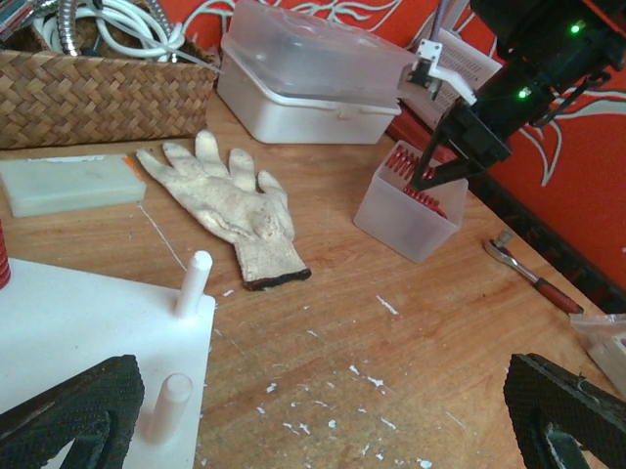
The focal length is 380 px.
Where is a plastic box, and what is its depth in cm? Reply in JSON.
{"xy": [389, 215], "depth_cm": 42.5}
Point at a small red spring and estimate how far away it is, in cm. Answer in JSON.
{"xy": [403, 161], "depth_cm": 47.2}
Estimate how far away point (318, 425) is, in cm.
26.1
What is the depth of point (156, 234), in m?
0.323
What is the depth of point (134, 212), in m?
0.331
